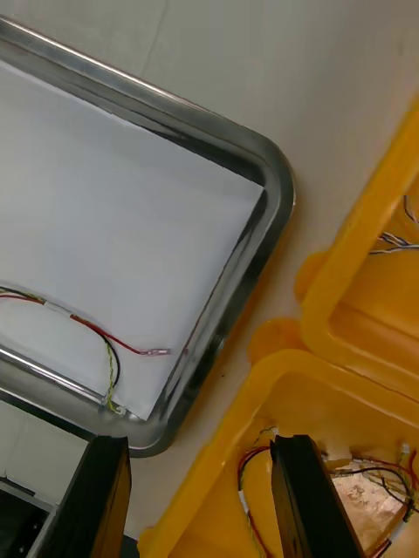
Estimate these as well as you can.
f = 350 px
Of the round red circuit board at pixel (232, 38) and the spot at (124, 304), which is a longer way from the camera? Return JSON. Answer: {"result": null}
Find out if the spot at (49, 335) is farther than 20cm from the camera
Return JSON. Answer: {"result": true}
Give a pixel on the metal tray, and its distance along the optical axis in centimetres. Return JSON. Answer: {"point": [278, 187], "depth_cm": 20.4}
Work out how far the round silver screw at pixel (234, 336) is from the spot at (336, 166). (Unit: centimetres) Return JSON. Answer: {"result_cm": null}
